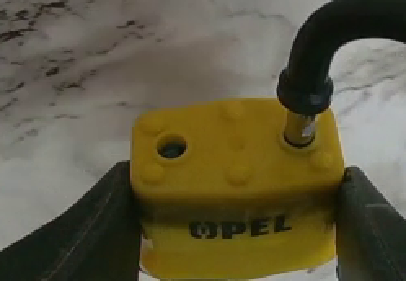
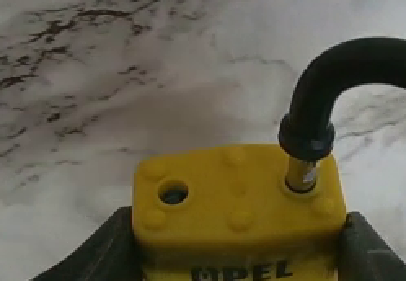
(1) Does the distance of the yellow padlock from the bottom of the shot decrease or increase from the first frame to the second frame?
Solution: Decrease
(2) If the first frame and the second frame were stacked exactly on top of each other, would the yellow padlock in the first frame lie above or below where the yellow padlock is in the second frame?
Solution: Above
